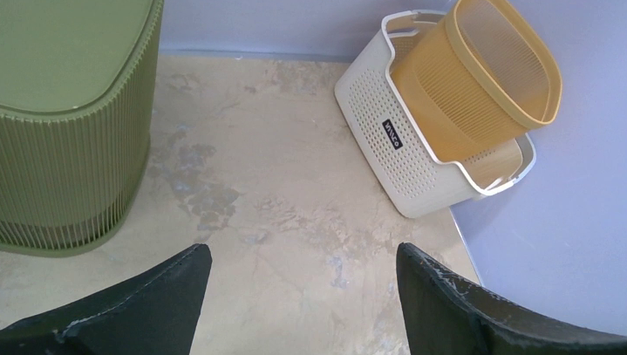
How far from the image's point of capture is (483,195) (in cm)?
61.6

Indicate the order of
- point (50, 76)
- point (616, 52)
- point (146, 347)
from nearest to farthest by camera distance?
point (146, 347), point (50, 76), point (616, 52)

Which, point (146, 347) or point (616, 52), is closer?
point (146, 347)

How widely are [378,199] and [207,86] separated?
391 millimetres

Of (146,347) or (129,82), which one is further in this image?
(129,82)

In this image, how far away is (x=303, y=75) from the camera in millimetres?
791

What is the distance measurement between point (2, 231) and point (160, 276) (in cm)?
41.7

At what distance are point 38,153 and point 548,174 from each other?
810 mm

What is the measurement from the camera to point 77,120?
25.5 cm

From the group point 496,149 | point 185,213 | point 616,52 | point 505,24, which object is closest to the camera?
point 185,213

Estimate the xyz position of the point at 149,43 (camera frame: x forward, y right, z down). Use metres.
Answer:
(0.307, -0.132, -0.108)

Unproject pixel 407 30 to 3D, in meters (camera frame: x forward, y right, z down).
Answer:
(0.775, 0.195, -0.302)

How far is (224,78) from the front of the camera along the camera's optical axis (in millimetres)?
692

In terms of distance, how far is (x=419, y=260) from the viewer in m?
0.118

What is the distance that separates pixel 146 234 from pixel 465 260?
650 mm

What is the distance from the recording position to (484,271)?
0.869 metres

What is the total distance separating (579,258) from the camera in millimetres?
707

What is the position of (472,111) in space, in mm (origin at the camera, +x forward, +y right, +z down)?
(589, 252, -105)

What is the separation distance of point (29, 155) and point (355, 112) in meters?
0.571

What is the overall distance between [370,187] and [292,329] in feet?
1.051

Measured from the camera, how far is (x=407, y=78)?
64.6 cm

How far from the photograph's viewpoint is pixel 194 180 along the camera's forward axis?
0.592m

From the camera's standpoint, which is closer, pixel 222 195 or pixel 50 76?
pixel 50 76
